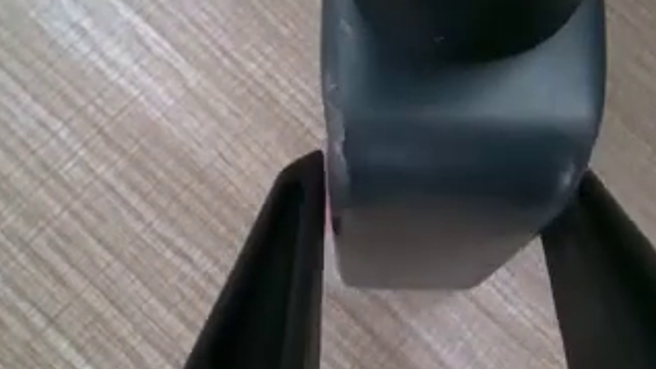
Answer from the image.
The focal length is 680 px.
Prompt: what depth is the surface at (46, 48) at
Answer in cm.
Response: 18.4

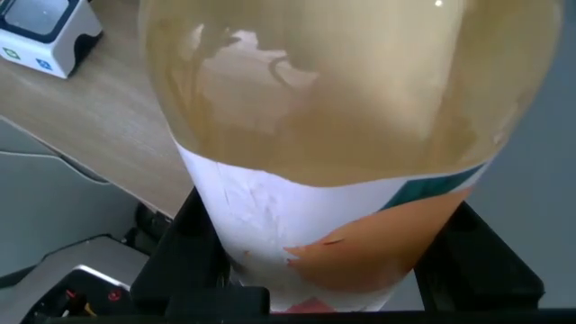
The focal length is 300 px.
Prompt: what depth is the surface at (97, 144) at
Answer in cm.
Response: 40.3

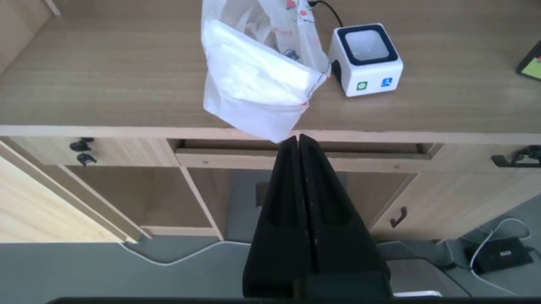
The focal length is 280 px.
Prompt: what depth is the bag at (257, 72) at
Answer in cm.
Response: 36.1

